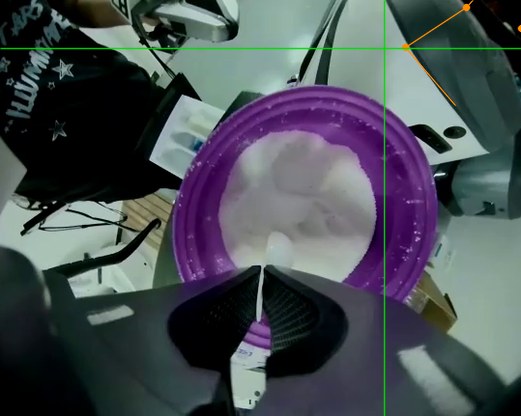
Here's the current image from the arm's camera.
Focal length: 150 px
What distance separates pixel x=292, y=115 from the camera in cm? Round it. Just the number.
8

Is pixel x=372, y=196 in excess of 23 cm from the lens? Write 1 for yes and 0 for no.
0

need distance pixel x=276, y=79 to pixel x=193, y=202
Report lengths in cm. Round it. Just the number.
129

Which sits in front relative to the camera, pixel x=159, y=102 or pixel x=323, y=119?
pixel x=323, y=119

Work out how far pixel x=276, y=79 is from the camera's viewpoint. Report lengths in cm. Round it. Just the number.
89

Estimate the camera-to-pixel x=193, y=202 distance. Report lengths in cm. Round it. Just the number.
7

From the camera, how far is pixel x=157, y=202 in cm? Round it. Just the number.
124

